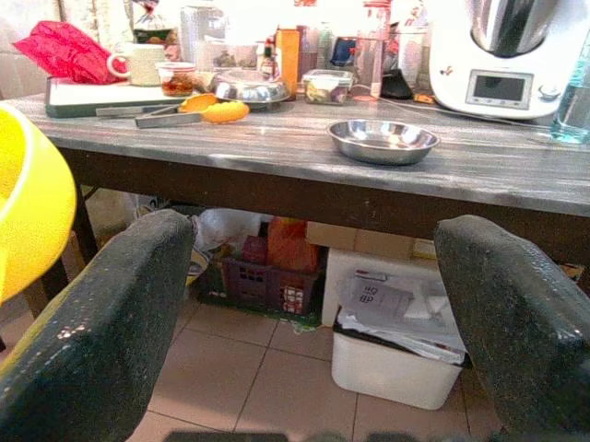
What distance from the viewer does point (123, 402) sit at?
6.4 cm

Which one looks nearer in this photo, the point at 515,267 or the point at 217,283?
the point at 515,267

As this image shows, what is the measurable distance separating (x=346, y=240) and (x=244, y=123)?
50.8 cm

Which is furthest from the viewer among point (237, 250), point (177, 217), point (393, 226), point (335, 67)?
point (237, 250)

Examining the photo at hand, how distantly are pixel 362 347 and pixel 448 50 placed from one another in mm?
724

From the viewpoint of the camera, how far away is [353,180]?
476 mm

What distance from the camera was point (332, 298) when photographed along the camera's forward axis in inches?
44.99

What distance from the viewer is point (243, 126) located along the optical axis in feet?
2.163

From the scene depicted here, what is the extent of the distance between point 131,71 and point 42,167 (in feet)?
2.607

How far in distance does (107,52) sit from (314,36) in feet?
1.683

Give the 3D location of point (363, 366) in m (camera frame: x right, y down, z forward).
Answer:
(0.183, 0.392, 0.957)

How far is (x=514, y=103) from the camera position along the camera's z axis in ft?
2.467

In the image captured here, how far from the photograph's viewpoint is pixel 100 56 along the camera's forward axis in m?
0.876

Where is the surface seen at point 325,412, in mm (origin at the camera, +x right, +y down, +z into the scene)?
(86, 513, 956)

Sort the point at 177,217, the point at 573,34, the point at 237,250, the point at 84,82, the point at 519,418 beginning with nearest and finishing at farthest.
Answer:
the point at 519,418 < the point at 177,217 < the point at 573,34 < the point at 84,82 < the point at 237,250

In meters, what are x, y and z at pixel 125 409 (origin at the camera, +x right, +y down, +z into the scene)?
(-0.029, 0.034, 0.065)

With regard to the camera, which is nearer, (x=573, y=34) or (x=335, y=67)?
(x=573, y=34)

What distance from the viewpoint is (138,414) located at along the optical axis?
70 millimetres

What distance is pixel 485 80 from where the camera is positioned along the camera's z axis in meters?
0.779

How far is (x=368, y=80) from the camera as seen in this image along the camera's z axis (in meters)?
0.934

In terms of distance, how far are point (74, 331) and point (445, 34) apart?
3.151 ft

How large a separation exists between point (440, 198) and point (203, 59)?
35.05 inches

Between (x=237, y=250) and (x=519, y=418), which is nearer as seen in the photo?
(x=519, y=418)
